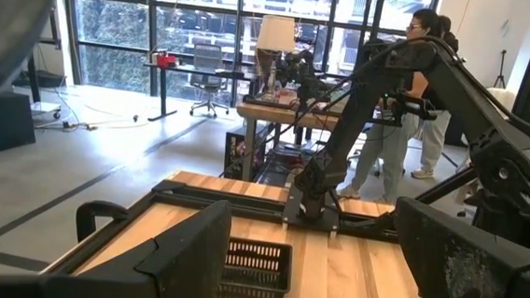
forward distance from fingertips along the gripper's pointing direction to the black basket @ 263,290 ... 23.8 cm
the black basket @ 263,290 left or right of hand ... left
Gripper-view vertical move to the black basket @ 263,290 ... down
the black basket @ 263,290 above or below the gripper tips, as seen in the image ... below
